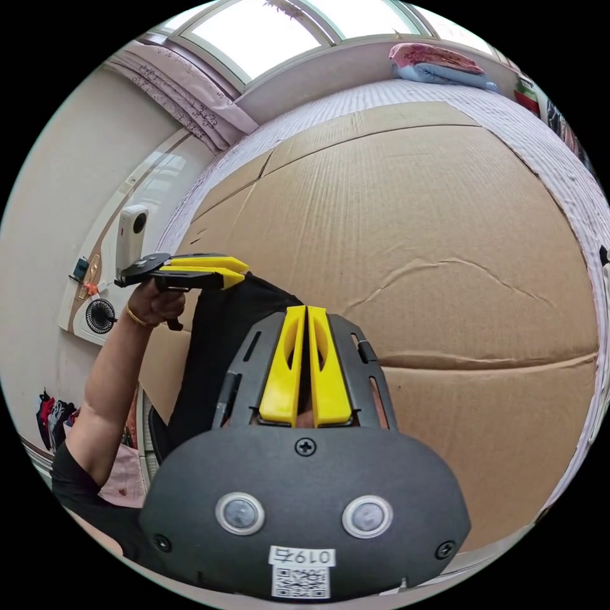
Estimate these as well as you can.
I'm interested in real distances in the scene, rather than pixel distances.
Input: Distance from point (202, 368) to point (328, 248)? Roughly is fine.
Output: about 297 millimeters
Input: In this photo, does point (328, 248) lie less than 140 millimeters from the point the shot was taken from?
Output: nope
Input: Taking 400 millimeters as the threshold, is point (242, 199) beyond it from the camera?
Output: yep
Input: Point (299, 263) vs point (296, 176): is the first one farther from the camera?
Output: nope
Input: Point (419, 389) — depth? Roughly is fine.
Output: about 140 millimeters
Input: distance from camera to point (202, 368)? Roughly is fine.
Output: about 280 millimeters
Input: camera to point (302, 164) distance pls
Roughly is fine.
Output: about 391 millimeters
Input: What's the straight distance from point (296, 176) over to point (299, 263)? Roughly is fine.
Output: about 286 millimeters
